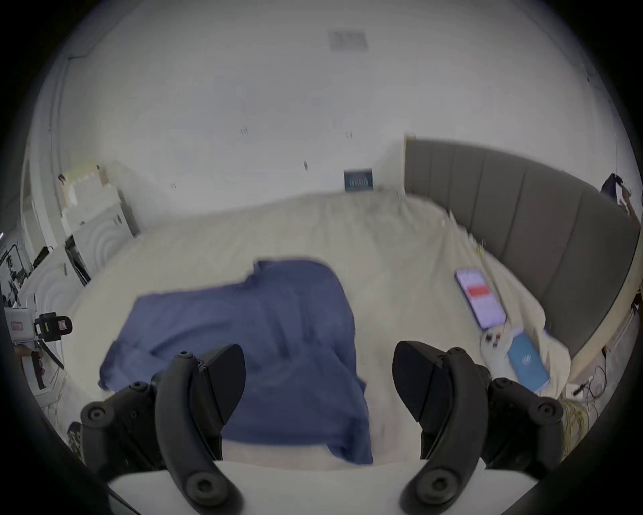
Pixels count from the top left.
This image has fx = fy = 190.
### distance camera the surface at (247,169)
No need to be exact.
104 centimetres

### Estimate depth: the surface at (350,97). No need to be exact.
82 centimetres

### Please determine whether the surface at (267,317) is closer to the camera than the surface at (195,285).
yes

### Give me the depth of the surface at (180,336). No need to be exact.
33 centimetres

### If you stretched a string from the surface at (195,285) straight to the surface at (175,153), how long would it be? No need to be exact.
111 centimetres

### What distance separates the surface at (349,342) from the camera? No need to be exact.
31 centimetres

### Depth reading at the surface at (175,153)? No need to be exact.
92 centimetres

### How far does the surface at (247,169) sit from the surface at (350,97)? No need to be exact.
75 centimetres

